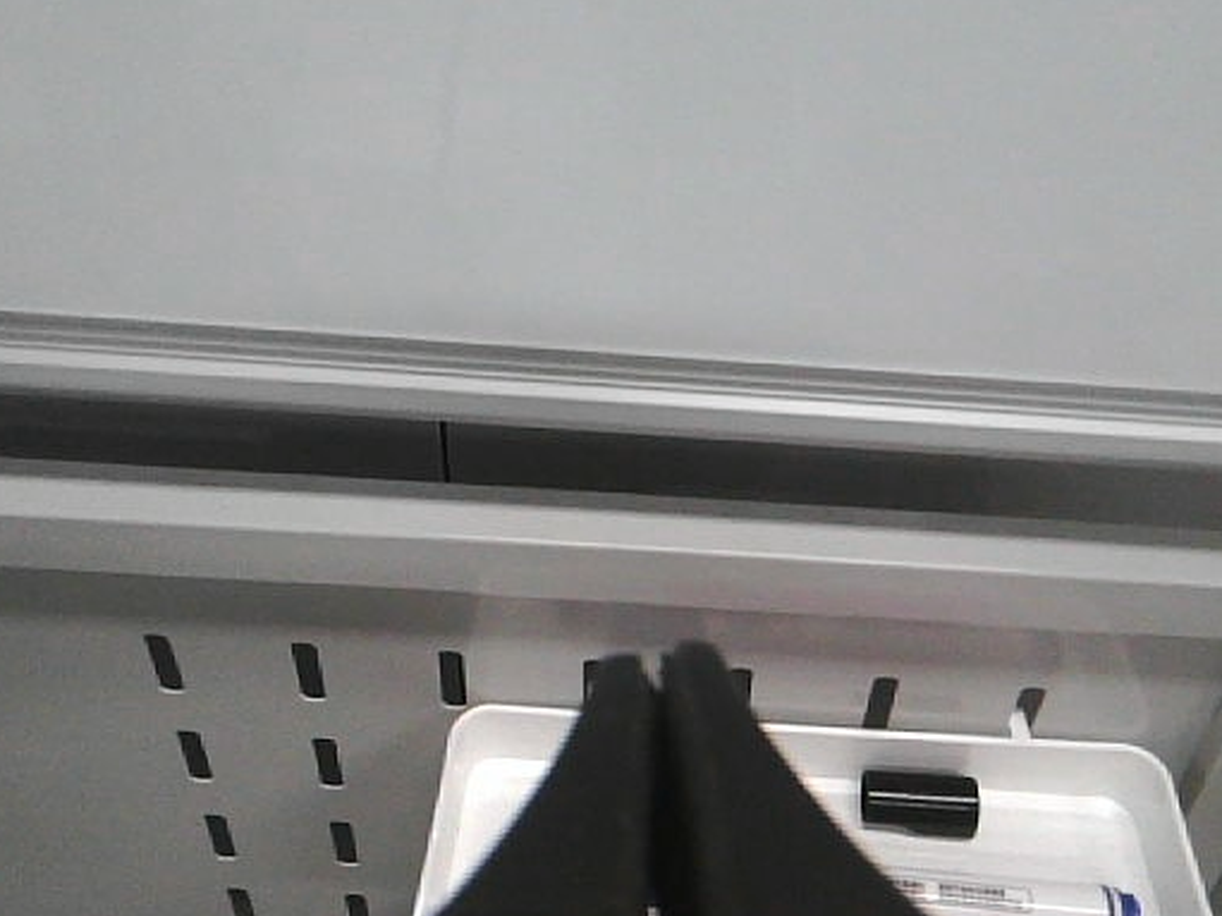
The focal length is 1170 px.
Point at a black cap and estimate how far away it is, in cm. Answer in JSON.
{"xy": [917, 800], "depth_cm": 33.2}
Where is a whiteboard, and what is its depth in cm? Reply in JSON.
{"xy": [658, 89], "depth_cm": 21.6}
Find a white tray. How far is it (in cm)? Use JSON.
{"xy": [1065, 790], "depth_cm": 33.8}
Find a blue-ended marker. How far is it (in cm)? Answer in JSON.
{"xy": [1041, 907], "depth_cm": 30.5}
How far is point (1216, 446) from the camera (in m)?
0.258
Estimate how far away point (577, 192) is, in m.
0.229
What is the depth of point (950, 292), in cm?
24.1
